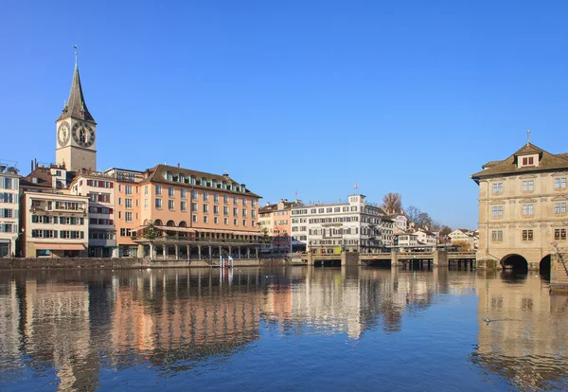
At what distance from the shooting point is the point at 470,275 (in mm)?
71438

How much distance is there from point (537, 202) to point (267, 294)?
52.1 meters

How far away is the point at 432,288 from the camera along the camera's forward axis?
46.9 meters

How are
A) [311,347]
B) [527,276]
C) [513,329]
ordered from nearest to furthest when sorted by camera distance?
[311,347] → [513,329] → [527,276]

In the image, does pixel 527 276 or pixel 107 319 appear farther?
pixel 527 276

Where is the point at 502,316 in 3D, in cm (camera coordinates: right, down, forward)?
(1186, 656, 2653)

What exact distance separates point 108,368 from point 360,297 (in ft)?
79.1

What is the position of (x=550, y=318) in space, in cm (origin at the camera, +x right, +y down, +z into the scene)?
(1391, 640, 2548)

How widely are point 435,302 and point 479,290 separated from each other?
38.5 feet

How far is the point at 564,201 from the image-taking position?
2788 inches

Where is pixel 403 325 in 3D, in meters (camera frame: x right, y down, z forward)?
(5.88, 6.34, 23.95)

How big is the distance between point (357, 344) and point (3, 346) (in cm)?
1365

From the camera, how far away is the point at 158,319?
24.8m

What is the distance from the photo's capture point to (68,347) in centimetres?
1844

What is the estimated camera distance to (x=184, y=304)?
31.2 metres

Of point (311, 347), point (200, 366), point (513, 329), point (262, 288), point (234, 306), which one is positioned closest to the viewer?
point (200, 366)

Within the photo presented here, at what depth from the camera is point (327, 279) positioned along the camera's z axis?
61562mm

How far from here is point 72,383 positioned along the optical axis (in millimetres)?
14227

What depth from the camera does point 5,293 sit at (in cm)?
3856

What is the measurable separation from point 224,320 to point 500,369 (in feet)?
43.6

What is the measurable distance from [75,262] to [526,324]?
71378mm

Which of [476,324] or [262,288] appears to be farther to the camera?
[262,288]

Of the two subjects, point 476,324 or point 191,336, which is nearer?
point 191,336
